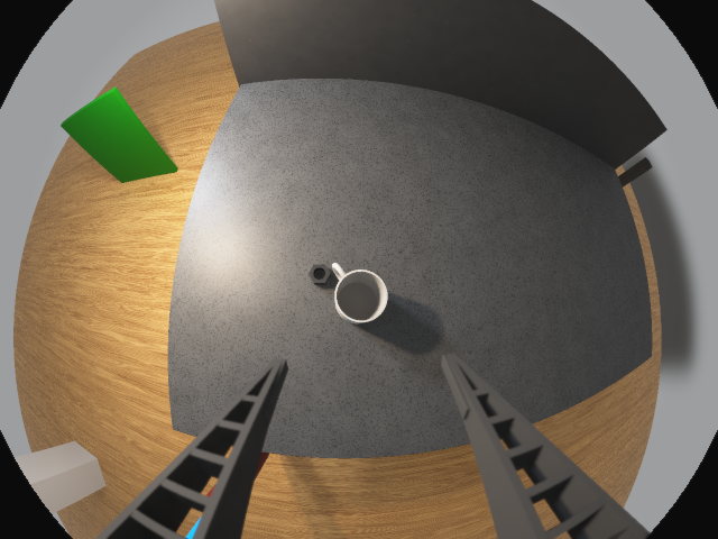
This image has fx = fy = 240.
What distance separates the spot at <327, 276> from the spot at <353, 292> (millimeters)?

64

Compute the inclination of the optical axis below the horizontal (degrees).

75

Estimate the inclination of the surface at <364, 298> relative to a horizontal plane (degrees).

0

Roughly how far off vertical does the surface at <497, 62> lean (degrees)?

0

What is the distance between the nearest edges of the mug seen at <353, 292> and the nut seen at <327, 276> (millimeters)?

11

